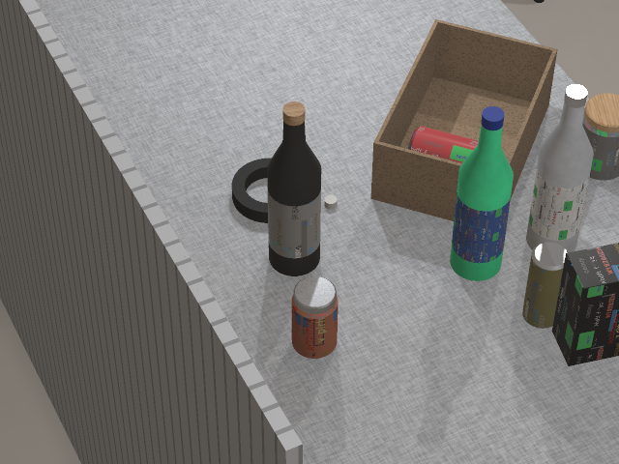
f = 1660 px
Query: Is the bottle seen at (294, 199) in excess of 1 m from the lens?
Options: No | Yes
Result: Yes
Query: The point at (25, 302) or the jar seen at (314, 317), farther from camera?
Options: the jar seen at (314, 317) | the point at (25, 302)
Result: the point at (25, 302)
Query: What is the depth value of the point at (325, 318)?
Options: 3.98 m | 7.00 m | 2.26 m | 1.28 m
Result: 2.26 m
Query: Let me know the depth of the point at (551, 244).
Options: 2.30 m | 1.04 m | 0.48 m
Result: 2.30 m
